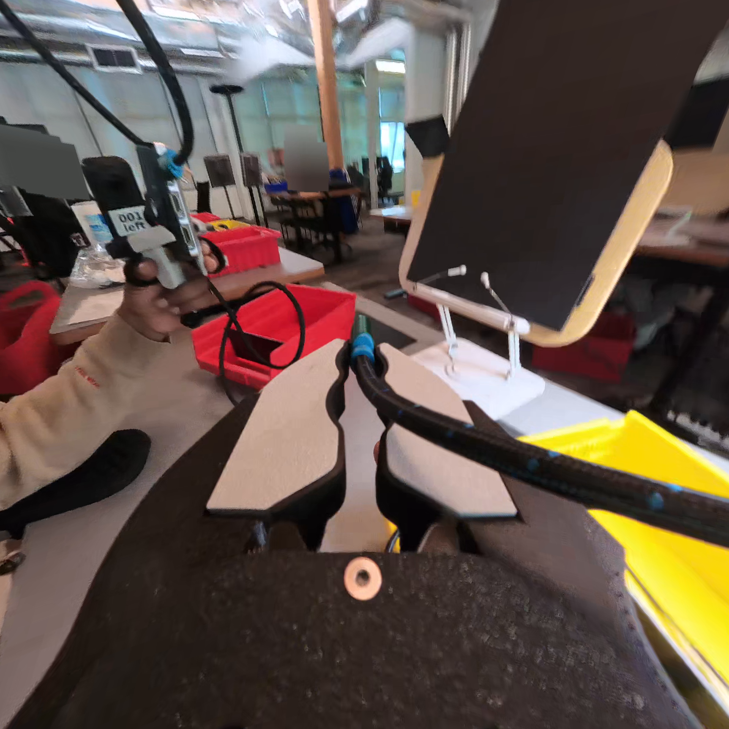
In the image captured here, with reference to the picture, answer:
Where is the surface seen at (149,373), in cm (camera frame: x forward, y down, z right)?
(66.7, 2.0, -46.9)

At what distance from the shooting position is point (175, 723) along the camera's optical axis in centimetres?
3.6

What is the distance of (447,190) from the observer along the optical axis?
506 mm

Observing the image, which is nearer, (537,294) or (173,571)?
(173,571)

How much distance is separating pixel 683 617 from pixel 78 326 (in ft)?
3.763

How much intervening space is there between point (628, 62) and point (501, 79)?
0.161 metres

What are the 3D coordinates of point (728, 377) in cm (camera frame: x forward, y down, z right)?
(158.6, 6.6, 188.7)

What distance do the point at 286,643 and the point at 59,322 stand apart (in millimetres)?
1070

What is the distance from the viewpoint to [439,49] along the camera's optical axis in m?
4.288

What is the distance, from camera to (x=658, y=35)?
12.26 inches

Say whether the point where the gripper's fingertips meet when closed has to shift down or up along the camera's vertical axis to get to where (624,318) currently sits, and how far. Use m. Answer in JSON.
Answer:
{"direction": "up", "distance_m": 0.231}

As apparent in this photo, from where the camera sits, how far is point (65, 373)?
389 millimetres

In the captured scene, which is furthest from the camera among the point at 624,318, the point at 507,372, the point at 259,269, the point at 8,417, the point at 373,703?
the point at 624,318

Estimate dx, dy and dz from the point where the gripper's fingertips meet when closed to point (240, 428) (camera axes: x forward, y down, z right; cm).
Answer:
(-6.2, 2.5, -3.2)

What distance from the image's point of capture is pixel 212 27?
4.529 meters

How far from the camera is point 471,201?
0.470 metres

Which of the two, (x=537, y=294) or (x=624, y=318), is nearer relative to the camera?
(x=537, y=294)

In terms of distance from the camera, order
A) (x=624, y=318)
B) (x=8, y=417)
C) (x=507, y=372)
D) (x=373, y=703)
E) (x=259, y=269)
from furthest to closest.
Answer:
1. (x=624, y=318)
2. (x=259, y=269)
3. (x=507, y=372)
4. (x=8, y=417)
5. (x=373, y=703)

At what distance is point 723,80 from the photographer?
914 mm

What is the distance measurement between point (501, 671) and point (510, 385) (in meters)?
0.560

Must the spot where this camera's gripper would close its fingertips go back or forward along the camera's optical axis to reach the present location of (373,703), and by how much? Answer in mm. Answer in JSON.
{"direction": "back", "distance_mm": 106}

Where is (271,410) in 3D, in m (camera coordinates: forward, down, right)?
(0.088, 0.013, -0.027)

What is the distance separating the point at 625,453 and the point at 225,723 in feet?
1.461

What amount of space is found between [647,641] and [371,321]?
693 mm

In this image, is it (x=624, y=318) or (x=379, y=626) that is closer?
(x=379, y=626)

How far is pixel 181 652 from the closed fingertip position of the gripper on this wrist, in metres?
0.115

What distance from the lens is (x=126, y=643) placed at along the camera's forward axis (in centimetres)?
4.2
